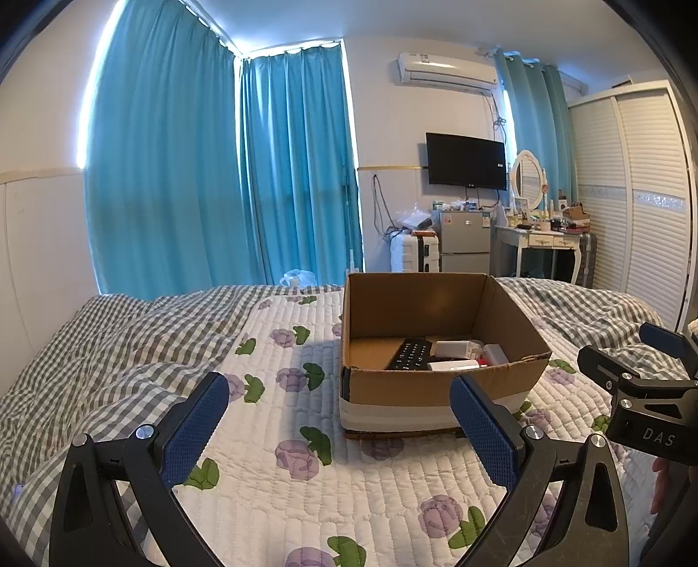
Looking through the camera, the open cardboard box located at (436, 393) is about two hundred thirteen millimetres away.
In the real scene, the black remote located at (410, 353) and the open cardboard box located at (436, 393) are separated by one hundred fourteen millimetres, point to point.
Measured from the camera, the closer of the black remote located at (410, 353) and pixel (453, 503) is pixel (453, 503).
